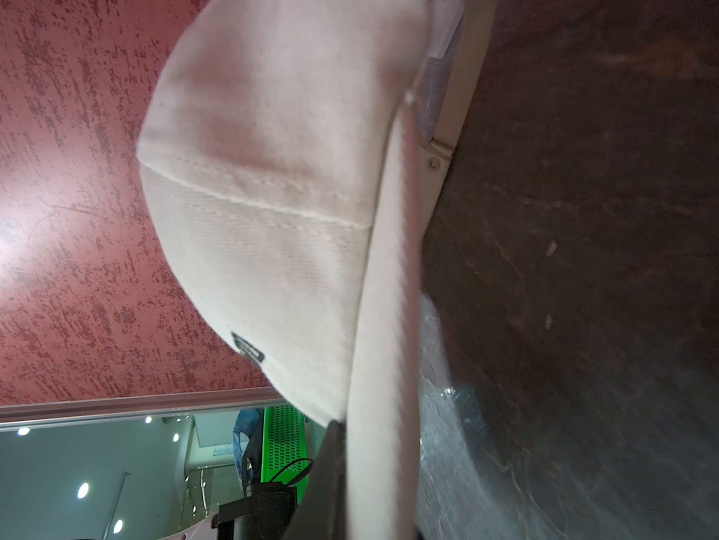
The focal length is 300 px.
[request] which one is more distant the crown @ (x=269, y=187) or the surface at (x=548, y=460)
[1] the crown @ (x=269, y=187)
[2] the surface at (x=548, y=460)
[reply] [2]
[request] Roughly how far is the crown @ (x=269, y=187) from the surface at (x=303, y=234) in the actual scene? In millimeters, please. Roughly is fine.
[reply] 14 mm.
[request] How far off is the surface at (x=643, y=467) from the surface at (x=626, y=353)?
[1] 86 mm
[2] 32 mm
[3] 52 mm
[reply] [2]
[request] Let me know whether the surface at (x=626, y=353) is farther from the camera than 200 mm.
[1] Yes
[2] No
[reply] [2]
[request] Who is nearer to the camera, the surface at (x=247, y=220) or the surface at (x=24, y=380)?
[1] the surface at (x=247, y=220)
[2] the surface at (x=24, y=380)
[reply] [1]
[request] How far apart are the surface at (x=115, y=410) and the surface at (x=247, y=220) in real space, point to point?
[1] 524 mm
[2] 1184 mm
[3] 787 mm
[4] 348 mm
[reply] [3]
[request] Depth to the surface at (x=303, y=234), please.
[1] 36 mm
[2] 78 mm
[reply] [2]
